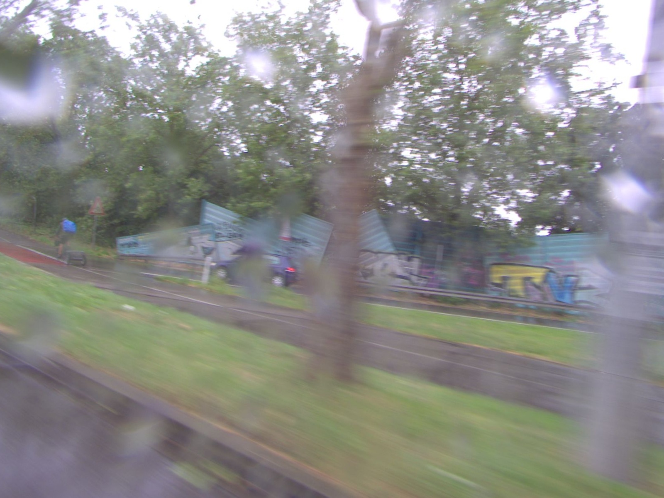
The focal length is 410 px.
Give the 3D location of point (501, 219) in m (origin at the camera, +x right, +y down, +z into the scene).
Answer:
(9.21, -1.53, 21.78)

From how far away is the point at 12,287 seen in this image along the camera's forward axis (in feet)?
26.0

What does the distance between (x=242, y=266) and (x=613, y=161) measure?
1680 centimetres

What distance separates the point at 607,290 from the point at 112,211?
31582 mm

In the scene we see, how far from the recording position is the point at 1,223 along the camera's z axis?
35.4 metres

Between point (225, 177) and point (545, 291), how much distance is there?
20691 mm

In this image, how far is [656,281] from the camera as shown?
2.81 meters

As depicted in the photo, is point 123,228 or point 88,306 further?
point 123,228

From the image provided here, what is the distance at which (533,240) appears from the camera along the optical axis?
21.6 metres

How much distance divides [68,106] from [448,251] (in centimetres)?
1795

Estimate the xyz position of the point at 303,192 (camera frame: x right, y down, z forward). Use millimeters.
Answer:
(-1716, -3312, 25465)

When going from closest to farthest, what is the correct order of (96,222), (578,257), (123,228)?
(578,257), (96,222), (123,228)

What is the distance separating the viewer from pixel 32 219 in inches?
1388

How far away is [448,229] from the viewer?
20.6m

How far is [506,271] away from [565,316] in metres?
3.66

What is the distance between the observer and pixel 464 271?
878 inches

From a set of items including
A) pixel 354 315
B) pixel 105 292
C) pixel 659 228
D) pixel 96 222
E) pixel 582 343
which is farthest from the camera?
pixel 96 222

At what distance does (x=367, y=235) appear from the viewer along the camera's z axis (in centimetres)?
2272

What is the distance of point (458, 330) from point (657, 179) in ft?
27.7

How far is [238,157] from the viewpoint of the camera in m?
26.0

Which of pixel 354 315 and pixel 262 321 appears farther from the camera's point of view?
pixel 262 321

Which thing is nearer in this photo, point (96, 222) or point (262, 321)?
point (262, 321)

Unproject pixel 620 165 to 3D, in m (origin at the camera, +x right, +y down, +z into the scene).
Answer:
(2.17, -0.60, 2.99)
